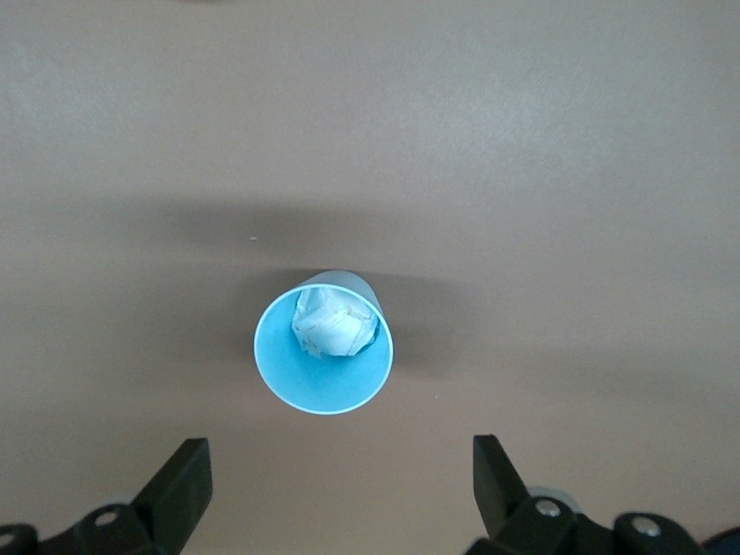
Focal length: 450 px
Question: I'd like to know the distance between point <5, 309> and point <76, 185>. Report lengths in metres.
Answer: 0.116 m

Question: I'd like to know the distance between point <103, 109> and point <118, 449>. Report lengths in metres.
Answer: 0.261 m

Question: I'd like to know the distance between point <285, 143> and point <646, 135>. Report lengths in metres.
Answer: 0.235 m

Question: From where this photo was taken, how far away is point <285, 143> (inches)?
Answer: 11.7 in

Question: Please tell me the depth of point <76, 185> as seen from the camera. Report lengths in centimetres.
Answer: 30.9 cm

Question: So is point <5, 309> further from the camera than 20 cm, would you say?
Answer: yes

